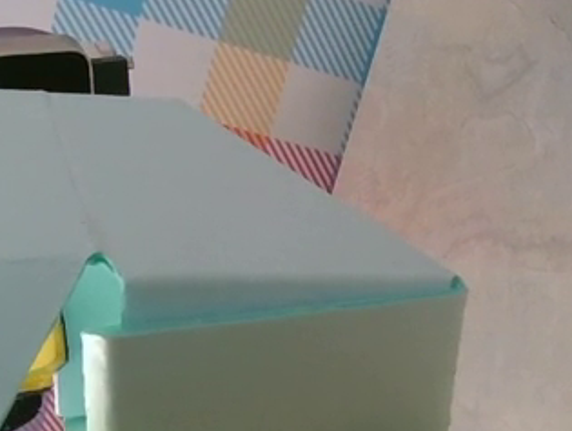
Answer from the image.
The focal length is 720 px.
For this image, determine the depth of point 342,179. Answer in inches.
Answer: 30.8 inches
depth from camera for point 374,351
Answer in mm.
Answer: 79 millimeters
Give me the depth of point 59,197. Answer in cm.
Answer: 9.1 centimeters
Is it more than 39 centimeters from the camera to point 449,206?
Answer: yes
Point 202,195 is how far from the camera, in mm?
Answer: 99 millimeters
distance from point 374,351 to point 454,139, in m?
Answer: 0.494 meters
